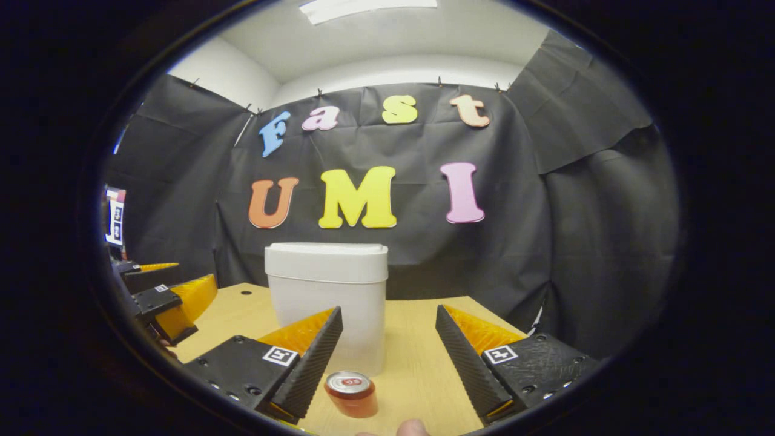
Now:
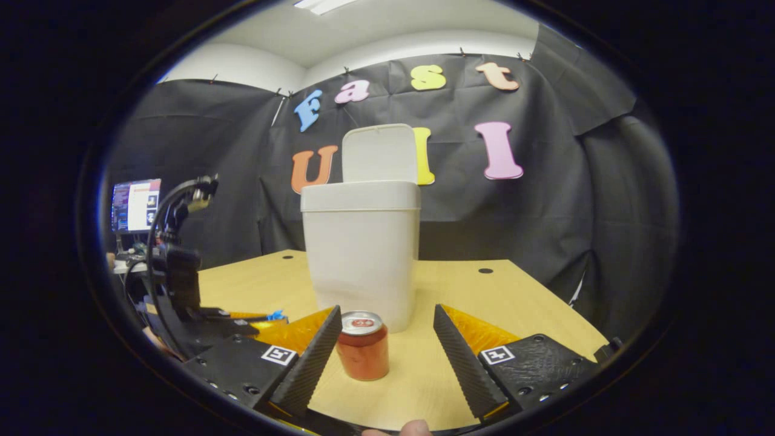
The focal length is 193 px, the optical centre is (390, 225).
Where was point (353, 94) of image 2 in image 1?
[321, 121]
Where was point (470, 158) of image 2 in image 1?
[433, 201]
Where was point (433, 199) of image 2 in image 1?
[395, 242]
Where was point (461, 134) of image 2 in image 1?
[425, 174]
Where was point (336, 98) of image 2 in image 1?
[304, 124]
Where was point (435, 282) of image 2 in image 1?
[402, 327]
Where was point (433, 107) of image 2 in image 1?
[400, 143]
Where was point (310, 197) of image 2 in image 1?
[278, 260]
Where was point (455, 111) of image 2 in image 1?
[422, 148]
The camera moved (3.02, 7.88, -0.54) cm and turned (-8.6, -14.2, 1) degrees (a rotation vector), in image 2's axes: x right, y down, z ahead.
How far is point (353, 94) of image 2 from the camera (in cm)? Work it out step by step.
In image 1: (321, 121)
Lens distortion: too large to triangulate
Depth by eye ≈ 90.0 cm
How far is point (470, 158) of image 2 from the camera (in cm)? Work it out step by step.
In image 1: (433, 201)
Lens distortion: too large to triangulate
Depth by eye ≈ 70.7 cm
